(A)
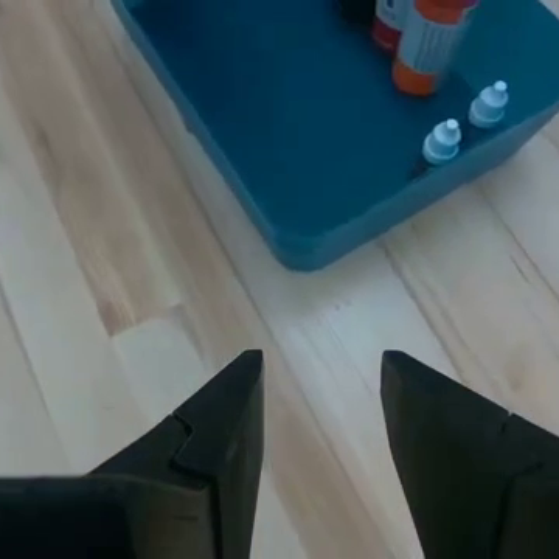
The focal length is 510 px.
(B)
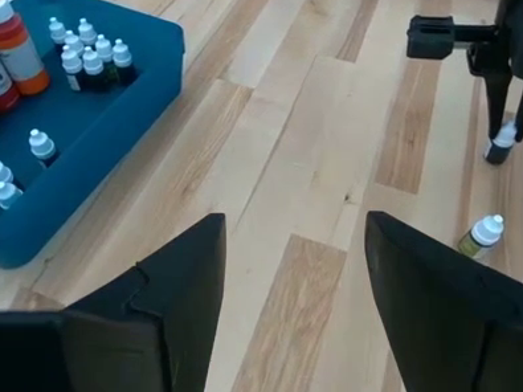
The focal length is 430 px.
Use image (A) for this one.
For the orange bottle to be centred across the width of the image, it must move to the left.
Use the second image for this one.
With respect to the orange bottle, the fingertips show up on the right side of the frame.
